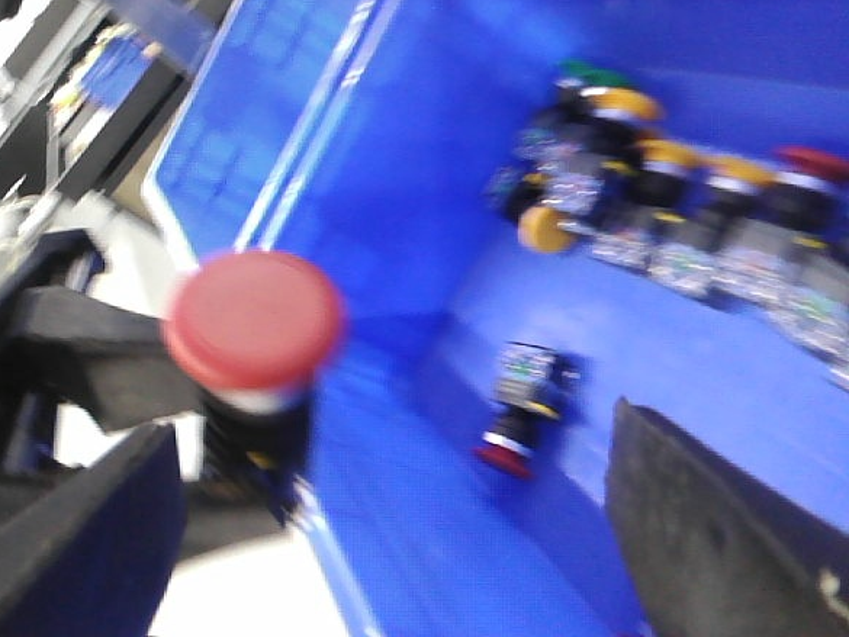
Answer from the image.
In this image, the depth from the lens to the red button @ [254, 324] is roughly 15.2 cm.
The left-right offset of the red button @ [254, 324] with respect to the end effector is 2.9 cm to the left.
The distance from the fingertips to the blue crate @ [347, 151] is 38.7 cm.
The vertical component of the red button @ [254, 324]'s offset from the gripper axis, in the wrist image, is 0.8 cm up.
